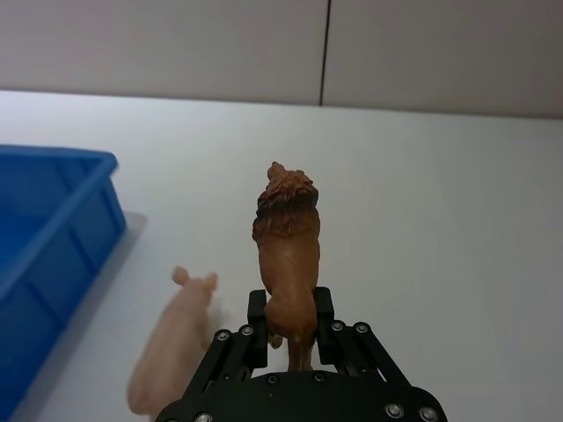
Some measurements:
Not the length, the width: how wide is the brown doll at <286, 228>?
2.7 centimetres

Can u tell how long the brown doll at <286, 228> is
7.7 centimetres

